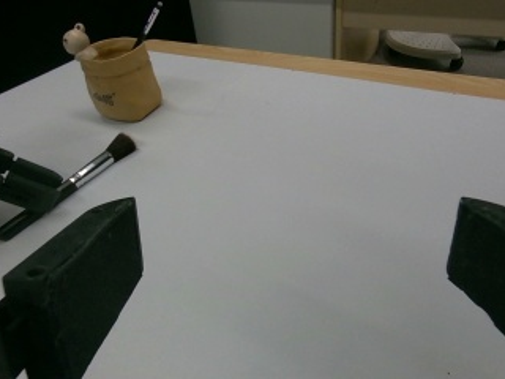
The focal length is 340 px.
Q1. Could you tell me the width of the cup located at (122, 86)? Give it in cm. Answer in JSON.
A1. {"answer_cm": 8}

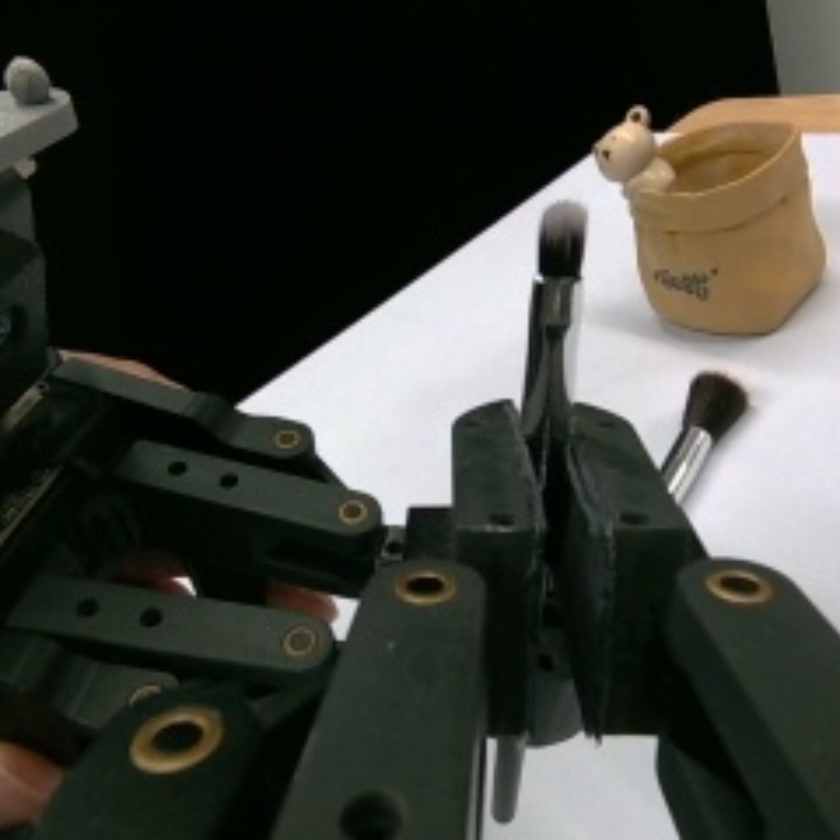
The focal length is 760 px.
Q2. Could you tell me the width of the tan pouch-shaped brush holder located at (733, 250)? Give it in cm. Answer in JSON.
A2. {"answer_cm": 8}

